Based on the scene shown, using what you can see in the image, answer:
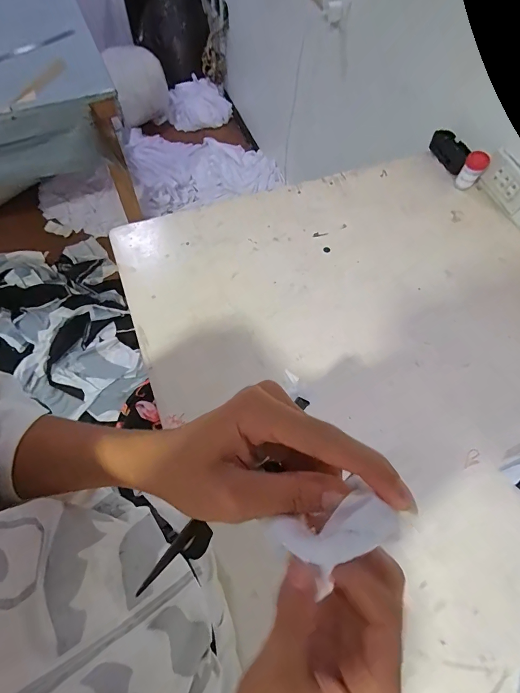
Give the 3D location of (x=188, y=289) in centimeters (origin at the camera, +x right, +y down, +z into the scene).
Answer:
(-13.1, -10.3, 65.1)

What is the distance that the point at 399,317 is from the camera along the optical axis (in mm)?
663

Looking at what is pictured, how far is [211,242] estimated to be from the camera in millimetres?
705

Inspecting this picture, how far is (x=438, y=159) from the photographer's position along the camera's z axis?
34.28 inches

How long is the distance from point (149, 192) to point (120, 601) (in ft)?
6.007

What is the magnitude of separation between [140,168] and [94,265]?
512 mm

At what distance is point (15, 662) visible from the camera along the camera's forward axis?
0.183m

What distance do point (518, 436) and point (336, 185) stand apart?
617 millimetres

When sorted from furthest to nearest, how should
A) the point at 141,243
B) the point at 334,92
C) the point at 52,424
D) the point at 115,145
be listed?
the point at 334,92, the point at 115,145, the point at 141,243, the point at 52,424

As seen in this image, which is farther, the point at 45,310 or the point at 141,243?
the point at 45,310

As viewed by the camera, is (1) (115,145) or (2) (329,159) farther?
(2) (329,159)

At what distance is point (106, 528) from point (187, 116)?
271.3 cm

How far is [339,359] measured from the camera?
61.2 centimetres

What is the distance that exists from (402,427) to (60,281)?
1.553 meters

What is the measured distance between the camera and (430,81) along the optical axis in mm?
1621

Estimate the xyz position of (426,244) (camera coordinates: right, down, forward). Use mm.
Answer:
(352, -216, 756)

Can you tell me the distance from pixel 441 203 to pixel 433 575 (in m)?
0.740

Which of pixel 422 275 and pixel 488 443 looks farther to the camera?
pixel 422 275

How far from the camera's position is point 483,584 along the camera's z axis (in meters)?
0.470

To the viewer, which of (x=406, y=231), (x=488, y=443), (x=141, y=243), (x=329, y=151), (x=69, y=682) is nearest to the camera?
(x=69, y=682)

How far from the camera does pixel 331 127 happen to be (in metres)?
1.608

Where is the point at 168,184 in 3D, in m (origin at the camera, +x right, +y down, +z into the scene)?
(-0.455, -0.811, 1.791)

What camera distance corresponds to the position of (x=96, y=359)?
1.384 meters
